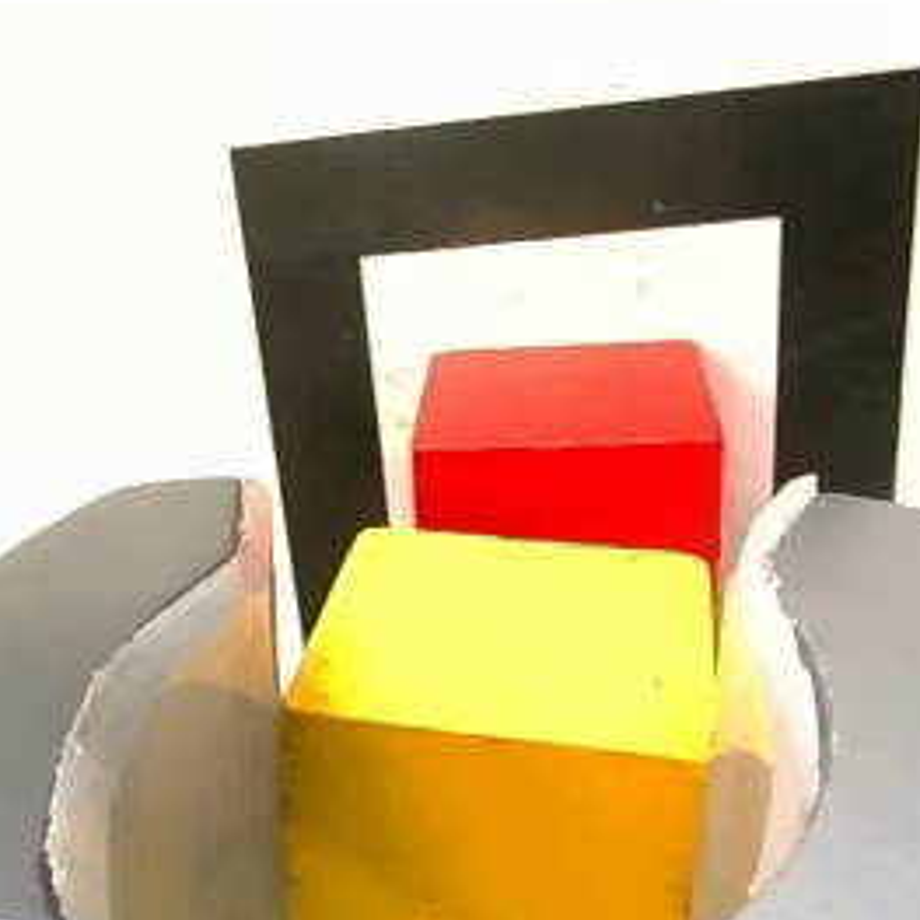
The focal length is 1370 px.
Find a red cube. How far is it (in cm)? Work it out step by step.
Position in the image: (571, 442)
Opposite edges: (414, 458), (722, 458)
Apparent span = 722 - 414 = 308 px
Real span ≈ 3.9 cm
Depth = focal length · real span / apparent span = 1370 · 3.9 / 308 = 17.3 cm
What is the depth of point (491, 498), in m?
0.181
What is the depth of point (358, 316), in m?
0.214
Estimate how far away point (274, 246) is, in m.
0.211
